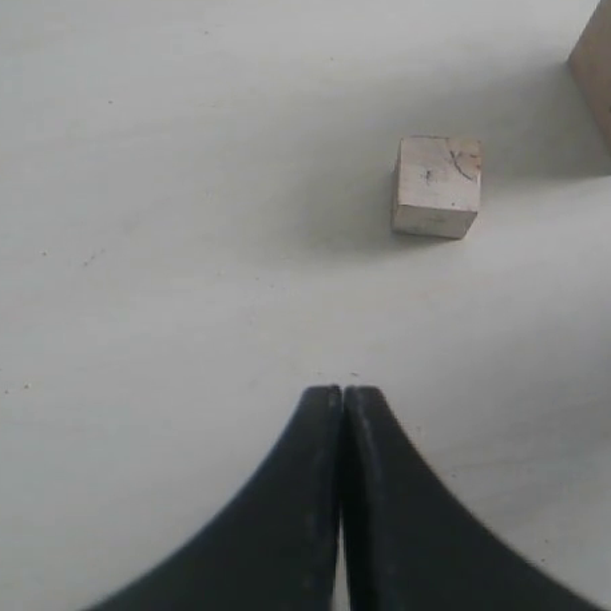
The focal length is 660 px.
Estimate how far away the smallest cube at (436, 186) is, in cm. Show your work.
True size ~ 5.0 cm
Endpoints: (433, 235), (441, 138)
Size in pixels = sqrt((441 - 433)**2 + (235 - 138)**2) = 97 px
Depth = focal length * true size / size in pixels = 660 * 5.0 / 97 = 34.0 cm
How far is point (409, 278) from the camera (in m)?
0.347
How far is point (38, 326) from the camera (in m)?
0.336
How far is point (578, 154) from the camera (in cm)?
37.2
